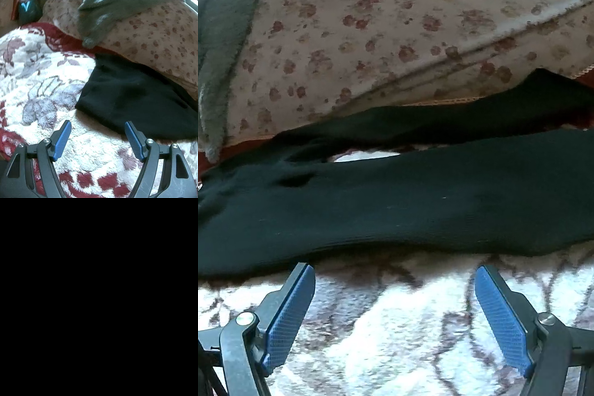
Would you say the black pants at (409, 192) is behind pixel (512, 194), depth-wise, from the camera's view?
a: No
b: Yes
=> b: Yes
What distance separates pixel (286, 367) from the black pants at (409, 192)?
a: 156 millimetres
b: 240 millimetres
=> a: 156 millimetres
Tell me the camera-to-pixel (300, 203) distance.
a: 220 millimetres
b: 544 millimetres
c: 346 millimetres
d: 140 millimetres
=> a: 220 millimetres
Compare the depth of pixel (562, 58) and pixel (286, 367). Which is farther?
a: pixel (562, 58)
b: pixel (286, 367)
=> a: pixel (562, 58)
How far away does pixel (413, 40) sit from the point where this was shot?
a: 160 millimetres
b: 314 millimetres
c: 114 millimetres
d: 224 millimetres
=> b: 314 millimetres
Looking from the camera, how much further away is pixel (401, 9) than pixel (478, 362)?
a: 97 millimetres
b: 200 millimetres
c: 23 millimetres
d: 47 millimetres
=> b: 200 millimetres
